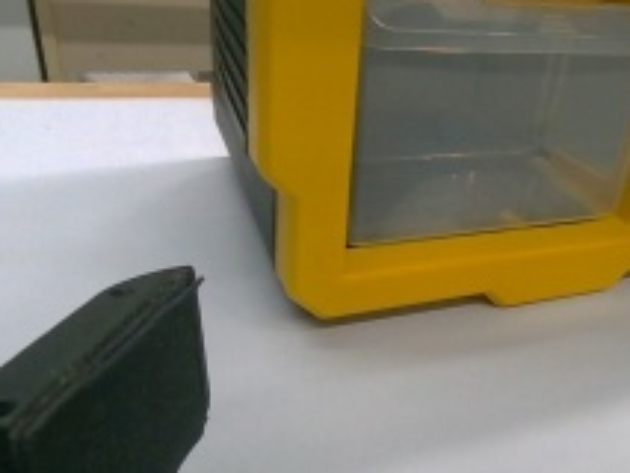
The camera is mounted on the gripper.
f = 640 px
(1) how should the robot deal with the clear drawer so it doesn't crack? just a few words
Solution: pull gently, don't squeeze hard
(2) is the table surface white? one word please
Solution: yes
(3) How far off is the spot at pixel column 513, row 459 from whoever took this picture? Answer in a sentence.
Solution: From the lens, the spot at pixel column 513, row 459 is about 6.5in away.
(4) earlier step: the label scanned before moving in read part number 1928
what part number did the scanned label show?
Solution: the scanned label showed part number 1928.
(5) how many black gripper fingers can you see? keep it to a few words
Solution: just one finger
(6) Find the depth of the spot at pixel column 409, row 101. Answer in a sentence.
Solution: Looking through the camera, the spot at pixel column 409, row 101 is about 7.6in away.
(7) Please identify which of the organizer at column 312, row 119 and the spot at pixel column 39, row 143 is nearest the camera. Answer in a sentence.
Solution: Of the organizer at column 312, row 119 and the spot at pixel column 39, row 143, the one in front from the camera's view is the organizer at column 312, row 119.
